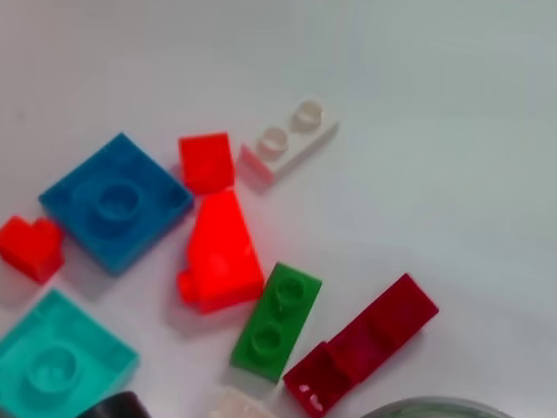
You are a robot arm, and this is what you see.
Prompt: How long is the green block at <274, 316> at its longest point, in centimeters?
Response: Approx. 3.2 centimeters

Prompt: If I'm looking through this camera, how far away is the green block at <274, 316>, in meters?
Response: Approx. 0.242 meters

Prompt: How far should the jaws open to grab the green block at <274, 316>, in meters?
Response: Approx. 0.015 meters

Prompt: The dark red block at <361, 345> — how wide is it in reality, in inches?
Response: Approx. 0.6 inches

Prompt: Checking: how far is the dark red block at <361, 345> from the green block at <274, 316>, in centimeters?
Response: Approx. 2.7 centimeters

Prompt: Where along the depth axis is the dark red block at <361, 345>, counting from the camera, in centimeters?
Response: Approx. 24.3 centimeters

